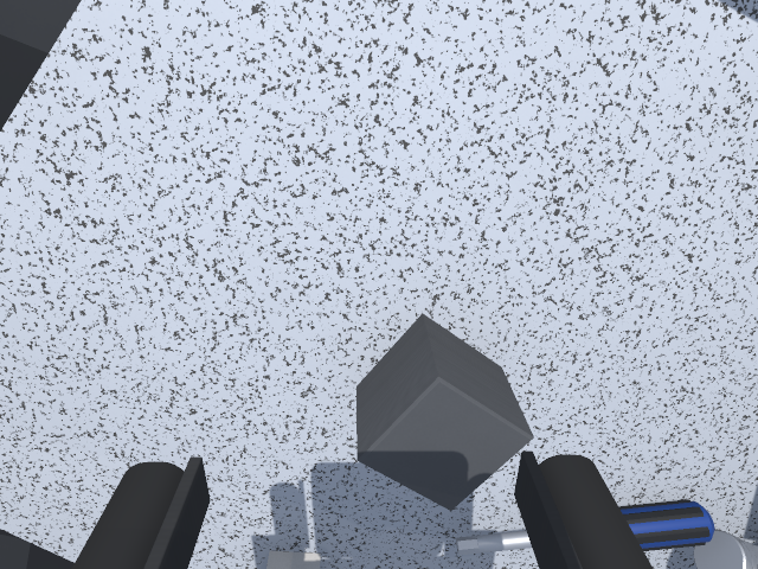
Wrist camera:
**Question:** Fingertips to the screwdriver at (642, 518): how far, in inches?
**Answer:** 8.0 in

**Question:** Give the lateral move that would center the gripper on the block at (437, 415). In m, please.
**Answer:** Right 0.024 m

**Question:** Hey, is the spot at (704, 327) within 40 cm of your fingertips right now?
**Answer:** Yep

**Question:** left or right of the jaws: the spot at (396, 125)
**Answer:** Right

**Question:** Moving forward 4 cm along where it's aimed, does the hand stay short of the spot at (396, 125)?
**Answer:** Yep

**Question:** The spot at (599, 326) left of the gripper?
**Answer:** Nope

